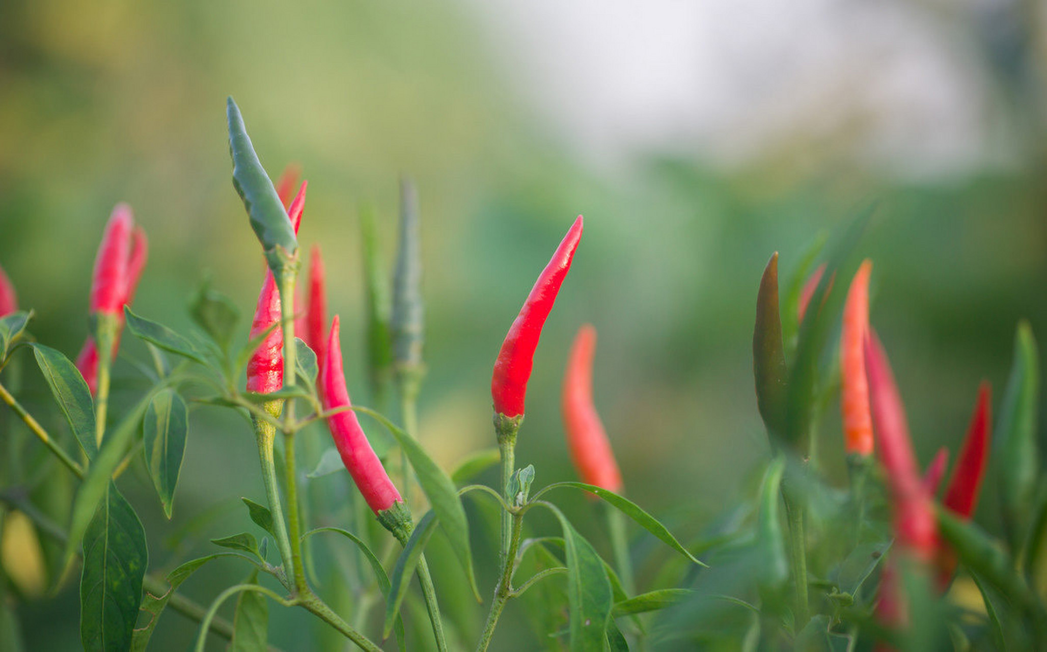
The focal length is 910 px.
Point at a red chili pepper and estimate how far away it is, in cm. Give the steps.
Pixel: (899, 457)
Edges: (869, 330), (924, 560)
Size in pixels = √((924 - 869)² + (560 - 330)²) = 236 px
Actual size ≈ 4.7 cm
Depth = focal length · actual size / size in pixels = 910 · 4.7 / 236 = 18.1 cm
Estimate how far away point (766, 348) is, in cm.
21.5
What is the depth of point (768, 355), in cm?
21.5
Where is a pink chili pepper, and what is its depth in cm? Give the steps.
Pixel: (531, 329)
Edges: (497, 412), (579, 216)
Size in pixels = √((579 - 497)² + (412 - 216)²) = 212 px
Actual size ≈ 5.6 cm
Depth = focal length · actual size / size in pixels = 910 · 5.6 / 212 = 24.0 cm
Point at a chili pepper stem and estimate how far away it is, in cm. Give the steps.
Pixel: (271, 487)
Edges: (265, 405), (288, 587)
Size in pixels = √((288 - 265)² + (587 - 405)²) = 183 px
Actual size ≈ 4.3 cm
Depth = focal length · actual size / size in pixels = 910 · 4.3 / 183 = 21.4 cm
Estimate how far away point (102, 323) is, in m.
0.295
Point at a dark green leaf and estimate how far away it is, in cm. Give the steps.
Pixel: (1018, 438)
Edges: (1014, 549), (1024, 321)
Size in pixels = √((1024 - 1014)² + (549 - 321)²) = 228 px
Actual size ≈ 4.7 cm
Depth = focal length · actual size / size in pixels = 910 · 4.7 / 228 = 18.8 cm
